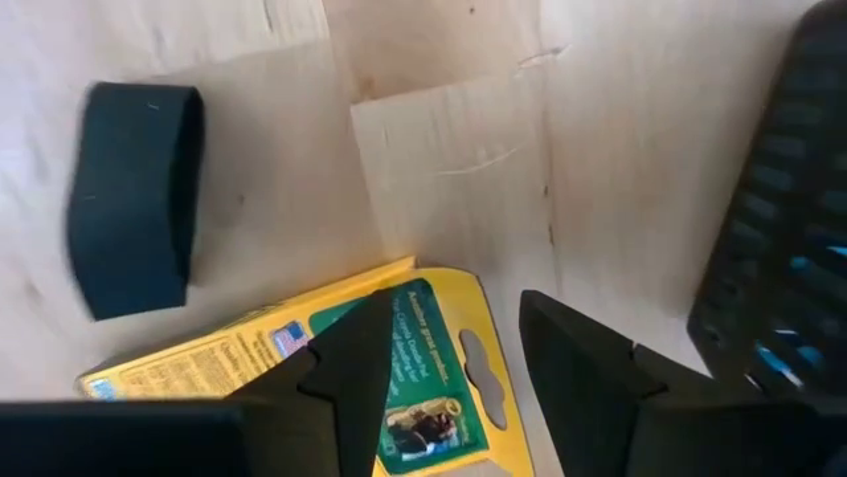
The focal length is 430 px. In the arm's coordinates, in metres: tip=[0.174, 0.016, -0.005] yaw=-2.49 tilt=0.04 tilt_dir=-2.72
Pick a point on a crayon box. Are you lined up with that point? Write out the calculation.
Crayon box: at (421, 351)
Where the gripper would land: (463, 309)
Gap right in the picture ~ -0.011 m
Gap up in the picture ~ -0.013 m
Picture right, in the arm's axes = (cos(yaw), sin(yaw)) = (cos(-2.49), sin(-2.49)) = (-0.795, -0.606)
Picture up, in the arm's axes = (-sin(yaw), cos(yaw)) = (0.606, -0.795)
Move = gap right * picture right + gap up * picture up = -0.011 * (-0.795, -0.606) + (-0.013) * (0.606, -0.795) = (0.001, 0.017) m
New position = tip + move = (0.174, 0.016) + (0.001, 0.017) = (0.175, 0.033) m
Length of the move = sqrt(0.001**2 + 0.017**2) = 0.017 m
Lined up (within 0.02 m)? 0.017 < 0.02, so yes
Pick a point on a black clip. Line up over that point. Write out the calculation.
Black clip: at (133, 199)
Where the gripper would land: (463, 309)
Gap right in the picture ~ -0.071 m
Gap up in the picture ~ 0.032 m
Picture right, in the arm's axes = (cos(yaw), sin(yaw)) = (cos(-2.49), sin(-2.49)) = (-0.795, -0.606)
Picture up, in the arm's axes = (-sin(yaw), cos(yaw)) = (0.606, -0.795)
Move = gap right * picture right + gap up * picture up = -0.071 * (-0.795, -0.606) + 0.032 * (0.606, -0.795) = (0.076, 0.018) m
New position = tip + move = (0.174, 0.016) + (0.076, 0.018) = (0.250, 0.034) m
Length of the move = sqrt(0.076**2 + 0.018**2) = 0.078 m
Already lined up (within 0.02 m)? 0.078 >= 0.02, so no
